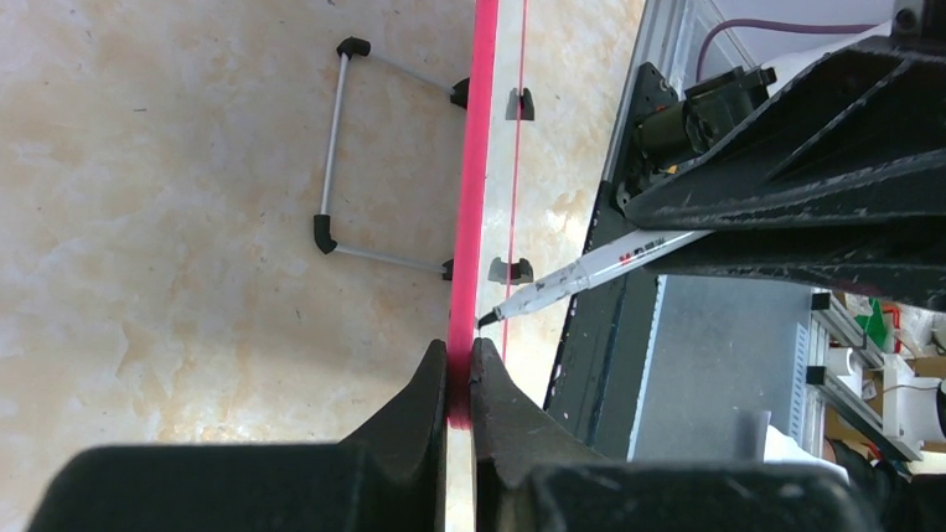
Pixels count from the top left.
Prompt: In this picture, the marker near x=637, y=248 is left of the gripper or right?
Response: Confirmed: right.

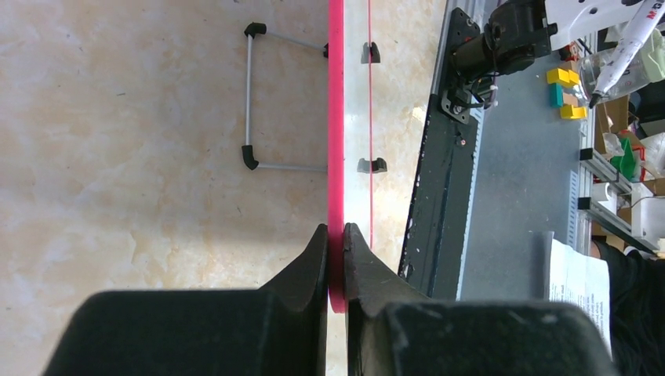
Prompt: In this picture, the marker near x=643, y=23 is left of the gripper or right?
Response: Confirmed: right.

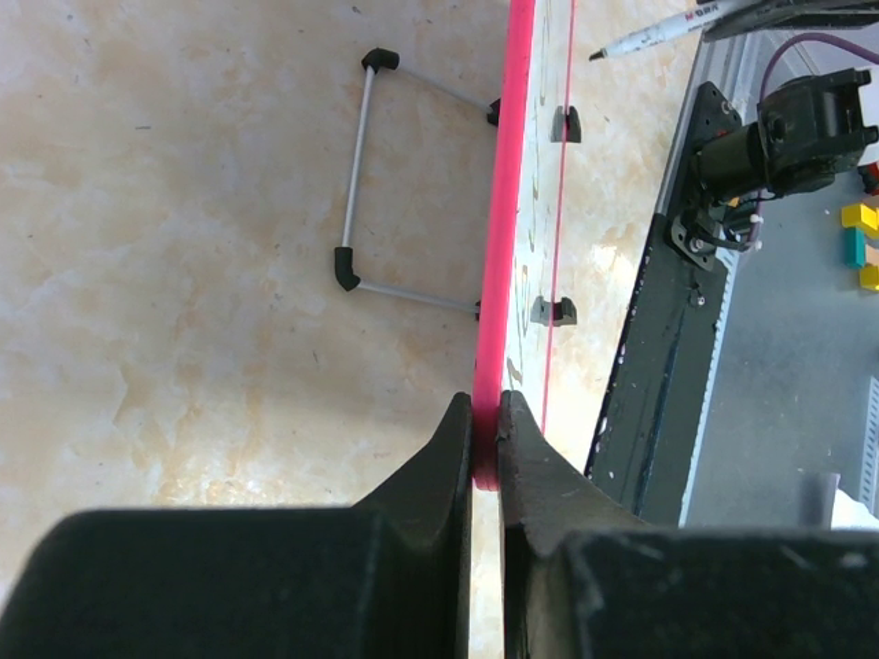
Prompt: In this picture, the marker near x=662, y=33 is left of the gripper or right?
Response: Confirmed: right.

